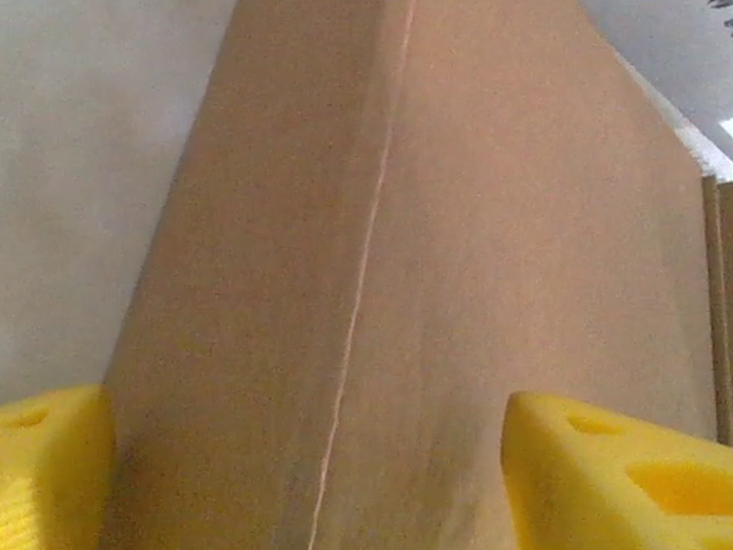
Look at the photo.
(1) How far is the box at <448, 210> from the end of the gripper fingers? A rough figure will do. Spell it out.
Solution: Four centimetres
